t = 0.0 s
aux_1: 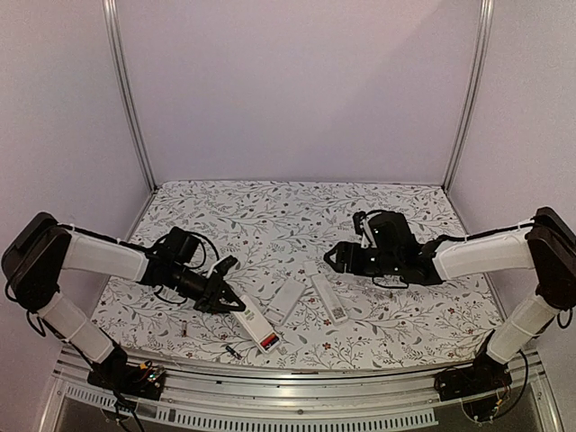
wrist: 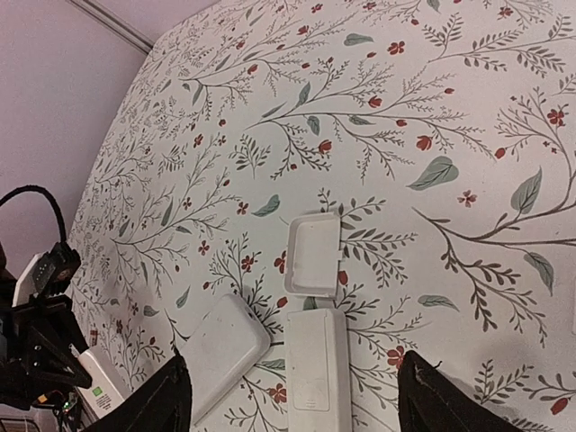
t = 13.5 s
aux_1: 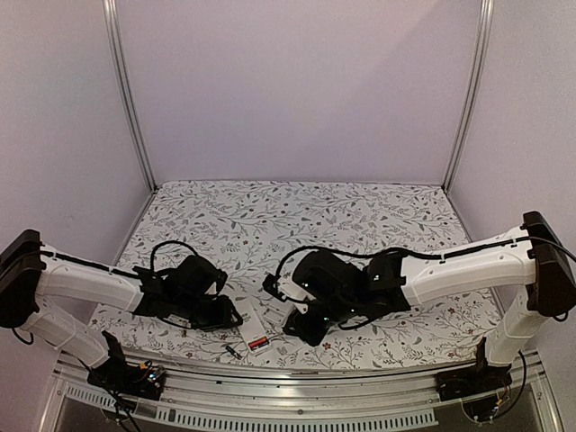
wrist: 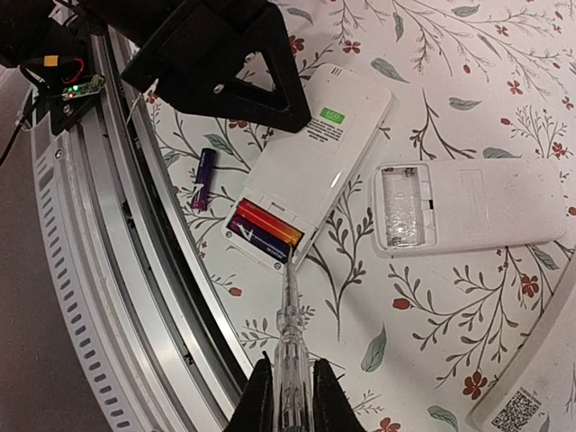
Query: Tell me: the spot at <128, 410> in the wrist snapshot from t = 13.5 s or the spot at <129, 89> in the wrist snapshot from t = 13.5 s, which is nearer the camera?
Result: spot at <128, 410> in the wrist snapshot from t = 13.5 s
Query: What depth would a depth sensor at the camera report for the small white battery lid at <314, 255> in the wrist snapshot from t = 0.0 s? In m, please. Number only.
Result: 0.208
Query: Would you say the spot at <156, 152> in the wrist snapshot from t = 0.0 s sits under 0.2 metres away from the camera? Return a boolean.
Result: False
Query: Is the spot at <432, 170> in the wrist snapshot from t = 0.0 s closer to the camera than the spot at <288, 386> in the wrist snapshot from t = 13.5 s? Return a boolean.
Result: False
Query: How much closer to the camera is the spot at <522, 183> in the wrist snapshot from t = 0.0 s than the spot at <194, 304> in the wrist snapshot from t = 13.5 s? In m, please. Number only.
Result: 0.052
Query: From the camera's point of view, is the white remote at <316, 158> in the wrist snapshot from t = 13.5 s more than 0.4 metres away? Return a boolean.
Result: False
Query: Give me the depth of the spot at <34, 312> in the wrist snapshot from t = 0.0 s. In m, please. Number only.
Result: 0.216
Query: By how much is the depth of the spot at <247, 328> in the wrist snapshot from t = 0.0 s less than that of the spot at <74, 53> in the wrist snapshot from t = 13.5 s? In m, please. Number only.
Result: 0.049
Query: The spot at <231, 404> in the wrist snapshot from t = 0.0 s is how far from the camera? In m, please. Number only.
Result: 0.206
